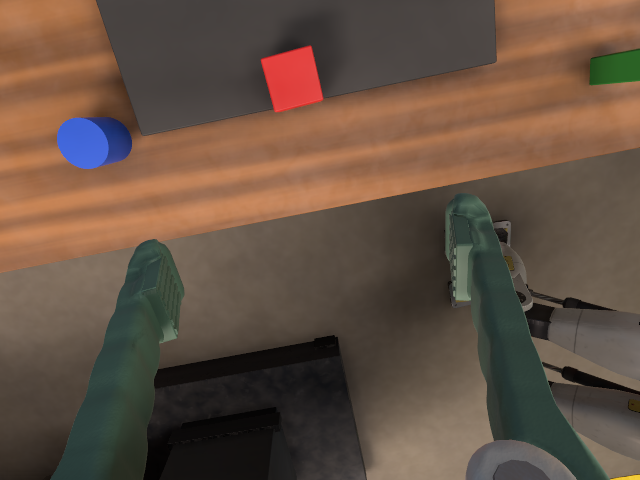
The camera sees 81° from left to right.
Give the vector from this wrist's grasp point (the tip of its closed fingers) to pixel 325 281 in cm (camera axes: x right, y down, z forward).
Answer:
(2.5, 14.7, 118.1)

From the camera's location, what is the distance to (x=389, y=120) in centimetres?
44.4

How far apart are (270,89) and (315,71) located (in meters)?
0.05

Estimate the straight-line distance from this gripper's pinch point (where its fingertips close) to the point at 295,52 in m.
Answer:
0.25

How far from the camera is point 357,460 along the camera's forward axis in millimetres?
1484

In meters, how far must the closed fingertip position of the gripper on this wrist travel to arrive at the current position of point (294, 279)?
1.19

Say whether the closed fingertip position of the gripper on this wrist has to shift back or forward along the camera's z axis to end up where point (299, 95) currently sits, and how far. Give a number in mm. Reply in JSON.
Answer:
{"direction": "forward", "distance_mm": 188}

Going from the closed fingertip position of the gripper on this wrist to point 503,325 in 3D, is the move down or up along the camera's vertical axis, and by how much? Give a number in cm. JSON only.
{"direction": "down", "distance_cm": 1.9}

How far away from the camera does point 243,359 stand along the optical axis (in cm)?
141.3

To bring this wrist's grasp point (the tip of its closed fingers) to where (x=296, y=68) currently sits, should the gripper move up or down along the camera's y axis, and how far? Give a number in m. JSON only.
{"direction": "up", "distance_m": 0.166}

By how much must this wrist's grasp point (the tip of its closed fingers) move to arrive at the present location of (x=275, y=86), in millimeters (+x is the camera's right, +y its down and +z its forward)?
(-38, -151, 184)

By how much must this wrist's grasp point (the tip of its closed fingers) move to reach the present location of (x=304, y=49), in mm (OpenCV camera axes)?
(-9, -182, 175)

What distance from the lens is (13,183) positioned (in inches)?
18.01

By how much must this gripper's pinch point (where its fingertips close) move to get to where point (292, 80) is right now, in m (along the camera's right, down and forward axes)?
(-0.021, -0.156, 0.183)

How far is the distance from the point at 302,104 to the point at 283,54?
0.05m

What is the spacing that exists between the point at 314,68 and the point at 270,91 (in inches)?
1.86

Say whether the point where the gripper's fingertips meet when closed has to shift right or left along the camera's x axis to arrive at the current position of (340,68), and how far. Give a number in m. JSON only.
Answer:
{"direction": "right", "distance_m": 0.027}

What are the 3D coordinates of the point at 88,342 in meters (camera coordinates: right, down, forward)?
(-0.876, 0.388, 1.418)

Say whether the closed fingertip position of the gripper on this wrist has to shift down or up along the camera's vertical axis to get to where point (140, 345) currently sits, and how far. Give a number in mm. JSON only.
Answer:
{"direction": "down", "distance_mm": 31}

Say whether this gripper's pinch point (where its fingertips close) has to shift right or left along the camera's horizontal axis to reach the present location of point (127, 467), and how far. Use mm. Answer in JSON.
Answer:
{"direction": "left", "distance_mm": 41}
